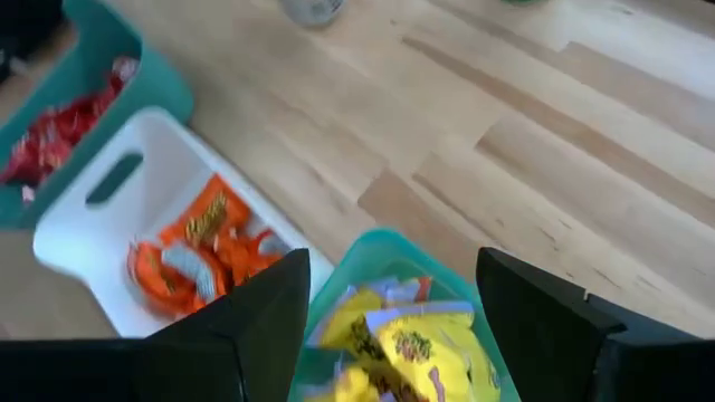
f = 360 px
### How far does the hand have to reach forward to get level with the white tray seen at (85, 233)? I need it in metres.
0.161

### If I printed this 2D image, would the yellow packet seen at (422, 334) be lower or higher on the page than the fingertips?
lower

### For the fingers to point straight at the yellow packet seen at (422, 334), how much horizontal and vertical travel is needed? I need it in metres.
0.022 to the right, 0.086 down

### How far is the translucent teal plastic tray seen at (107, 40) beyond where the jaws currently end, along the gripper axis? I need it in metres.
0.298

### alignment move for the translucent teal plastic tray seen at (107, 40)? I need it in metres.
0.270 to the left, 0.080 up

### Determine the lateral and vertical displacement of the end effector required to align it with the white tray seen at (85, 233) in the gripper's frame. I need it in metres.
0.233 to the left, 0.068 down

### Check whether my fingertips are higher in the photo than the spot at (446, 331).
yes

